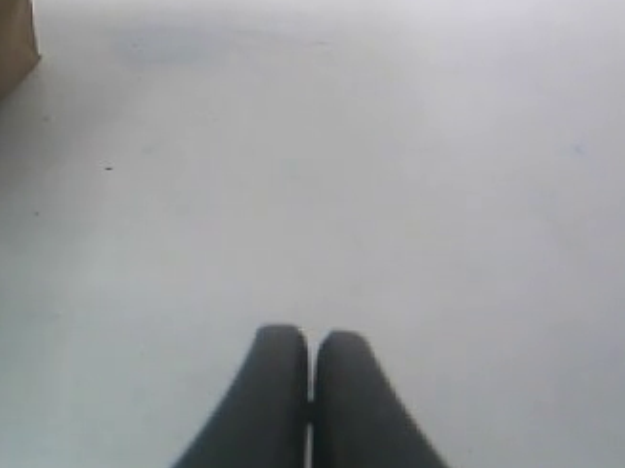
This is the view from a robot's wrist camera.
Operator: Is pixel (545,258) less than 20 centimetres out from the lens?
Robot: nope
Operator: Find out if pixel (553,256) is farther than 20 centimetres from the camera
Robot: yep
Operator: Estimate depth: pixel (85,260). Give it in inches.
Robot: 13.8 inches, roughly.
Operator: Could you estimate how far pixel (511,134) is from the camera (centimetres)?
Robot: 42.2 centimetres.
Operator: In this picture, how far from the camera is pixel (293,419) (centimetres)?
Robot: Close to 9.5 centimetres.
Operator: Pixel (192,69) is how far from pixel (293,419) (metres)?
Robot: My estimate is 0.376 metres.
